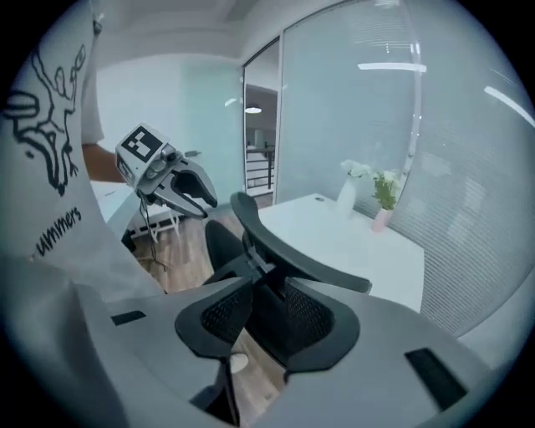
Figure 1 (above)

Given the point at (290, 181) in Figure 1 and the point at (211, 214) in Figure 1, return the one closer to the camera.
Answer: the point at (290, 181) in Figure 1
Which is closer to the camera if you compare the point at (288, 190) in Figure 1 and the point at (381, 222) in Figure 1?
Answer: the point at (381, 222) in Figure 1
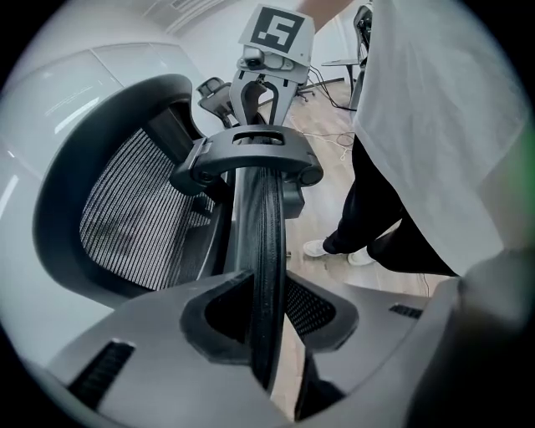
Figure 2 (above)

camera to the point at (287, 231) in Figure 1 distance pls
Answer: 56.1 centimetres
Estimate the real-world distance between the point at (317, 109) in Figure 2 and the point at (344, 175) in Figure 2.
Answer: 153.6 centimetres
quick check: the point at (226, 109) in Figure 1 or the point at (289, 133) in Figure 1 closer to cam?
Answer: the point at (289, 133) in Figure 1
